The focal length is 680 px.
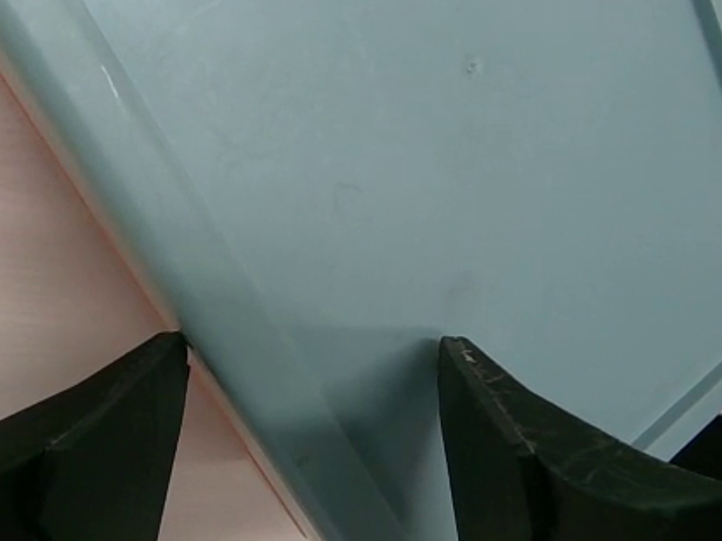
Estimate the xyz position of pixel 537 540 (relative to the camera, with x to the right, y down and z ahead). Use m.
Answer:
(0.019, 0.029, 0.074)

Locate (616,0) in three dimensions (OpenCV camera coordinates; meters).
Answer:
(0.059, -0.063, 0.160)

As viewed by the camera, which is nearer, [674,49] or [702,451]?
[674,49]

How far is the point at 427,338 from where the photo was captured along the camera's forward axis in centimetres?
14.7

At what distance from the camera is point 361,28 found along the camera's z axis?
0.439ft

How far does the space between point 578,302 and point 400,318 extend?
0.049m

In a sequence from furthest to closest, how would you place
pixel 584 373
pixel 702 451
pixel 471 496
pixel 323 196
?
pixel 702 451 > pixel 584 373 > pixel 323 196 > pixel 471 496

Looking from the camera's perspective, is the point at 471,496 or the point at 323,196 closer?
the point at 471,496

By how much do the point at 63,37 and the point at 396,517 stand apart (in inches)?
4.47

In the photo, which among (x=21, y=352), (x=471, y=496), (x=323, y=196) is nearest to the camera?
(x=471, y=496)

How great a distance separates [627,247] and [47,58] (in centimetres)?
13.4

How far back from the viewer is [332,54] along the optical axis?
13.2cm

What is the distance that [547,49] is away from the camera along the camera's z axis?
0.503 ft

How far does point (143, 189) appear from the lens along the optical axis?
0.117m

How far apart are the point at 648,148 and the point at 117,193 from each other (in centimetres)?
12.6

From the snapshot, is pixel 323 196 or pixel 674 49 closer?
pixel 323 196

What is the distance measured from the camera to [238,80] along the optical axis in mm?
124

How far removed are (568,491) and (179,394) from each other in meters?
0.092

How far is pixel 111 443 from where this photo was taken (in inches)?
3.90

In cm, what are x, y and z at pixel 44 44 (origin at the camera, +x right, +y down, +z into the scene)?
(-5.1, -3.7, 10.8)

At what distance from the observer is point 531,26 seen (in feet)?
0.495

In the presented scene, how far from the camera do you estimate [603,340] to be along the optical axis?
0.554 feet

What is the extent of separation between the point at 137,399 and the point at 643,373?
126mm
